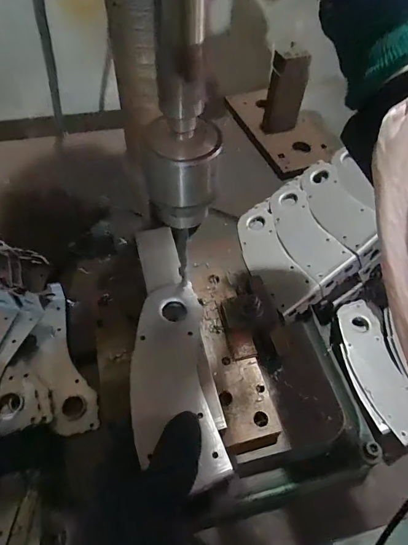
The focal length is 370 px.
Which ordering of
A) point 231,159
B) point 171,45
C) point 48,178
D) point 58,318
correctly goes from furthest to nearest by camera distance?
point 231,159 → point 48,178 → point 58,318 → point 171,45

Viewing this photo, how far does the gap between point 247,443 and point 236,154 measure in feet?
2.07

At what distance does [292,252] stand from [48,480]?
0.40 m

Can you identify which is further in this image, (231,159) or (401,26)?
(231,159)

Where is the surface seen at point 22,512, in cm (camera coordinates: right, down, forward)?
(-19.1, 25.3, 39.1)

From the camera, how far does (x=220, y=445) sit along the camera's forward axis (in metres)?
0.28

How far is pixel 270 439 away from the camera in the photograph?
1.265 feet

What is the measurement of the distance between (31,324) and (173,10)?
368mm

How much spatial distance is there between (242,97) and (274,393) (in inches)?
28.43

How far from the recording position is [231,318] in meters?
0.43

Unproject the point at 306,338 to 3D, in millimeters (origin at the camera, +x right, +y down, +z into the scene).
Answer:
(128, 82, 465)

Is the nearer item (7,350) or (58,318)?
(7,350)

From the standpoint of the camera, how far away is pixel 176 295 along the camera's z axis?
35.4 cm

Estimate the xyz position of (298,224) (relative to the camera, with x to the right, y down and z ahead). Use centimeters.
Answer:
(13.7, -7.0, 53.7)

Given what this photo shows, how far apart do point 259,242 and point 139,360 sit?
0.29 m

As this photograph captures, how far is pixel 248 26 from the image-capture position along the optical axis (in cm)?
110.6

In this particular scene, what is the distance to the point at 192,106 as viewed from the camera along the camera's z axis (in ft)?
0.67

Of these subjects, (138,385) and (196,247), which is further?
(196,247)

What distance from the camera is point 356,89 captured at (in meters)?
0.26

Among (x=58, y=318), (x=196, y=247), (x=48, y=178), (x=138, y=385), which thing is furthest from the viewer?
(x=48, y=178)

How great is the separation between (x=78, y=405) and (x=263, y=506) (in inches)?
8.53

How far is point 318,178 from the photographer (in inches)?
22.57

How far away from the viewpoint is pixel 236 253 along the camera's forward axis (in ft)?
1.79
